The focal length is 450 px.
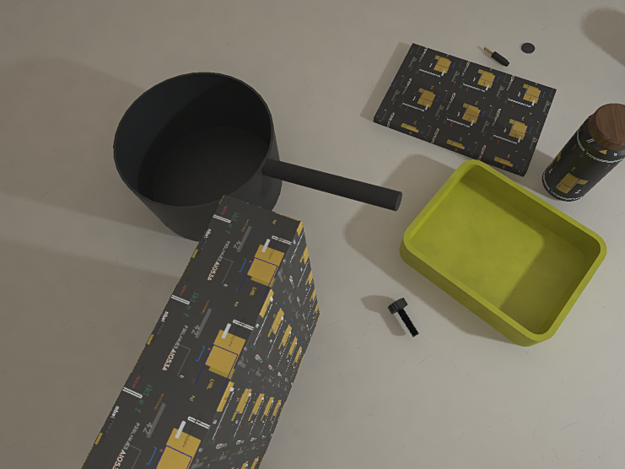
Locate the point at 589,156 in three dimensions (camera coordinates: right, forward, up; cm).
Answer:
(32.6, 53.1, 9.2)

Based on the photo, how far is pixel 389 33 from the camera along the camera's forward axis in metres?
0.760

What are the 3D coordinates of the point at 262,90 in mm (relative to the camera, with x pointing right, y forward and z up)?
(-80, 729, 230)

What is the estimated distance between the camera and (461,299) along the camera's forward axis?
566 mm

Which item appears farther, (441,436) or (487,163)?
(487,163)

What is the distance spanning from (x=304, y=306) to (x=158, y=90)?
0.363 meters

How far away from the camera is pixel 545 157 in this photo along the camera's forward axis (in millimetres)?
655

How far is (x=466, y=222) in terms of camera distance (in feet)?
2.033

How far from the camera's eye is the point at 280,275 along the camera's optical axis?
11.88 inches

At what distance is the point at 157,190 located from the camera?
2.181 ft

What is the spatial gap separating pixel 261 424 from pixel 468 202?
1.319ft

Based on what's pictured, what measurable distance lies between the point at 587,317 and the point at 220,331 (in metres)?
0.493

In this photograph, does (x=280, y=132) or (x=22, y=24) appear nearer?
(x=280, y=132)

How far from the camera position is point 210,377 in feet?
0.896

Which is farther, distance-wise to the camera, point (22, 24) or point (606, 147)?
point (22, 24)

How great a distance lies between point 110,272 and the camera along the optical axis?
62.4cm

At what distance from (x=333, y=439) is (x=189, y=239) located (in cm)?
32.3
